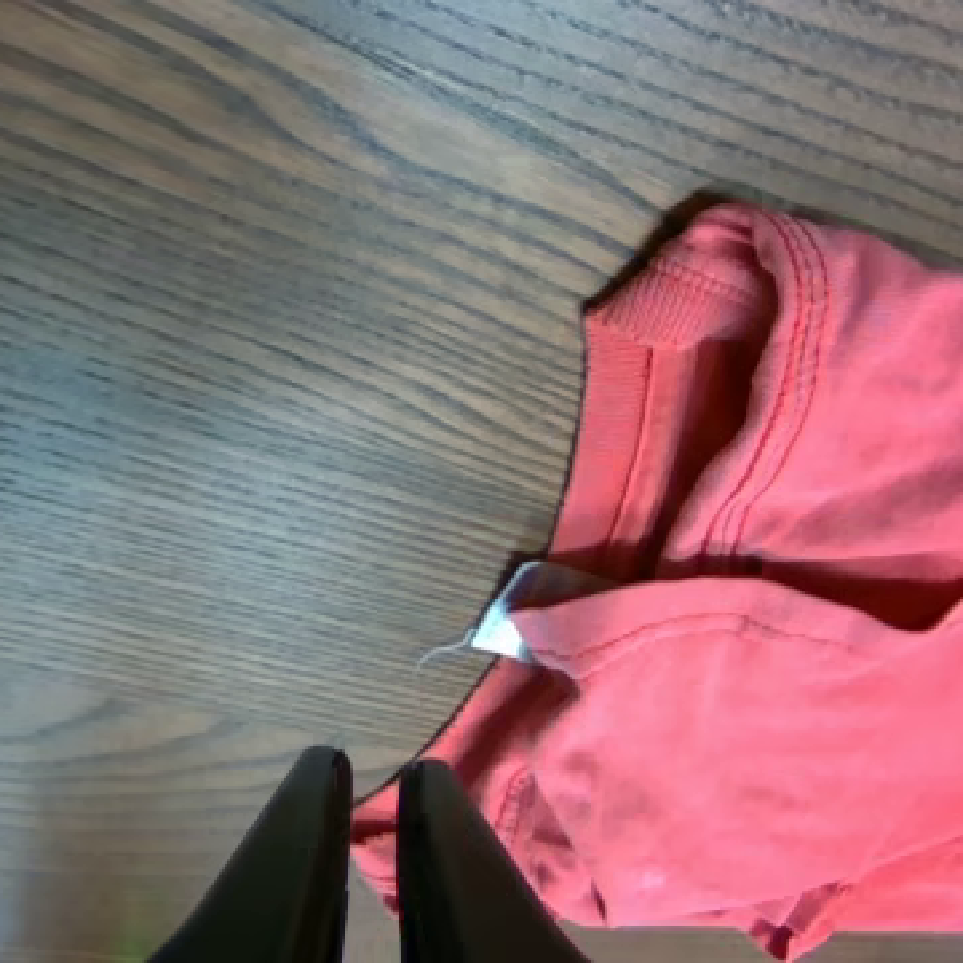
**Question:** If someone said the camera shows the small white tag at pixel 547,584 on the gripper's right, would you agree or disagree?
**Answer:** Agree.

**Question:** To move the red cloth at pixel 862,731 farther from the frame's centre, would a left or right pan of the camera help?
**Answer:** Left.

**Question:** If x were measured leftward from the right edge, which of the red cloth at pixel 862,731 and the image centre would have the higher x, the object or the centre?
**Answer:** The centre.

